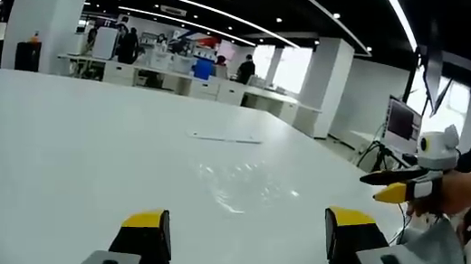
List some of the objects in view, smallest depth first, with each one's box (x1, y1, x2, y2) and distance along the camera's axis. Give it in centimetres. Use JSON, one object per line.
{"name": "computer monitor", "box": [382, 96, 422, 154], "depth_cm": 75.9}
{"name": "white drawer cabinet", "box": [103, 61, 136, 86], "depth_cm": 186.1}
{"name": "white drawer cabinet", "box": [178, 79, 219, 100], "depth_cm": 245.4}
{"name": "white drawer cabinet", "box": [216, 81, 245, 106], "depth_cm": 270.2}
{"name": "white drawer cabinet", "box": [274, 102, 298, 125], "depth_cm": 337.0}

